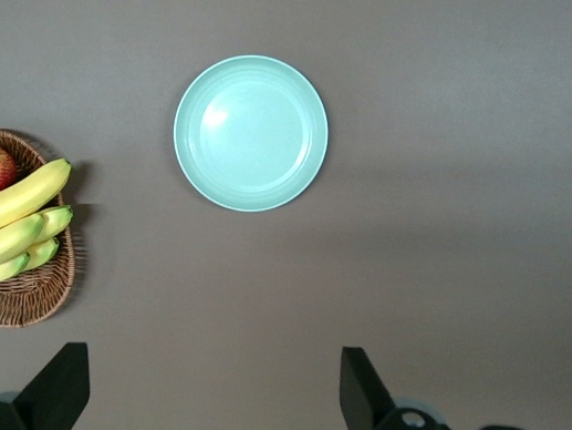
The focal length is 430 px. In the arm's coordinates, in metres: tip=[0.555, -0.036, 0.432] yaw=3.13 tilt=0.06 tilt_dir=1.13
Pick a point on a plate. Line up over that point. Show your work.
Plate: at (250, 132)
Spot straight below the gripper: (243, 210)
Offset right in the image ≈ 0.011 m
Offset up in the image ≈ 0.103 m
Image right, in the arm's axes = (cos(yaw), sin(yaw)) = (cos(3.13), sin(3.13)) = (-1.000, 0.012)
Image up, in the arm's axes = (-sin(yaw), cos(yaw)) = (-0.012, -1.000)
Move = offset right × image right + offset up × image up = 0.011 × (-1.000, 0.012) + 0.103 × (-0.012, -1.000) = (-0.012, -0.103) m
Target = tip + move = (0.555, -0.036) + (-0.012, -0.103) = (0.543, -0.139) m
Length of the move = √((-0.012)² + (-0.103)²) = 0.104 m
Already lined up (within 0.02 m)? 0.104 ≥ 0.02, so no
